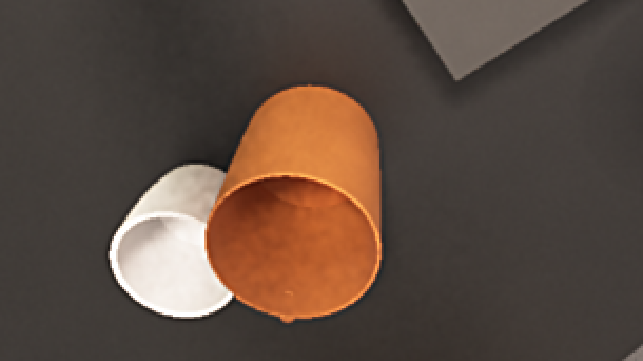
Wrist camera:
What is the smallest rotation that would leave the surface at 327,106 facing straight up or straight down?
89°
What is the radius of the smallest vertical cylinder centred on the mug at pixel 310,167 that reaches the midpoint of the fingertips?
67 mm
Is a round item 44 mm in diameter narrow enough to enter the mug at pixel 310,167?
yep
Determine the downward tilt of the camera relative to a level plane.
60°
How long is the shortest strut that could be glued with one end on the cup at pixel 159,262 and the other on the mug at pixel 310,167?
7 mm
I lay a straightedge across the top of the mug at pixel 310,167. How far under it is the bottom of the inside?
110 mm
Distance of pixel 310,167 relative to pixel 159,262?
180 mm
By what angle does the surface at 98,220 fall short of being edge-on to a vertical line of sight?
90°
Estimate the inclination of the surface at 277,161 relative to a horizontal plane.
90°
